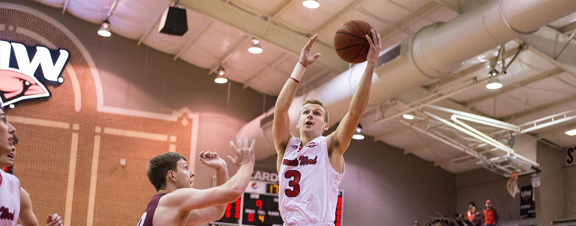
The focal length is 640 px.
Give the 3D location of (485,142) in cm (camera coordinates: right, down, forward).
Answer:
(526, 77, 1703)

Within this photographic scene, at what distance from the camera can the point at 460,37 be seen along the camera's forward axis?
1087cm

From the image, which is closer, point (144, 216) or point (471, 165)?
point (144, 216)

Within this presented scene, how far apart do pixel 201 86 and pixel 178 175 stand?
13.8 meters

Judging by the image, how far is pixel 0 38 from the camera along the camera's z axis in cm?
1594

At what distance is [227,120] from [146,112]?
2352mm

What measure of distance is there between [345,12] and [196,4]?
3153mm

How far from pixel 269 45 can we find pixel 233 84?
11.2ft

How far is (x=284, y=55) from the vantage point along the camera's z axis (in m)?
16.0

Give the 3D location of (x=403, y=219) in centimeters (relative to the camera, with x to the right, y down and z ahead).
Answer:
(371, 342, 2053)

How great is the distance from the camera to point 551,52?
12.5 meters

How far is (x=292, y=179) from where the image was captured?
16.6ft

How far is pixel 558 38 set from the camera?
12.6 m

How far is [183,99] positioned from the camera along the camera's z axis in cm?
1797

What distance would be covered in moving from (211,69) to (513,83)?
815cm

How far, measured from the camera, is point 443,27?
1128cm

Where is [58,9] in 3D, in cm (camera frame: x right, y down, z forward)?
(-603, -272, 1680)

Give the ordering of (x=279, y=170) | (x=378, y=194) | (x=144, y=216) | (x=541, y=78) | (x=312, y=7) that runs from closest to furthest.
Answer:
(x=144, y=216), (x=279, y=170), (x=312, y=7), (x=541, y=78), (x=378, y=194)

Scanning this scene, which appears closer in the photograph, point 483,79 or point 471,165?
point 483,79

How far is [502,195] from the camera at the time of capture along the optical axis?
1983 centimetres

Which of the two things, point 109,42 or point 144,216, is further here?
point 109,42

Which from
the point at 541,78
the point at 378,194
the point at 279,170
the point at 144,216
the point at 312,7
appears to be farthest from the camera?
the point at 378,194

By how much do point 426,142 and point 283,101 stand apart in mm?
15470
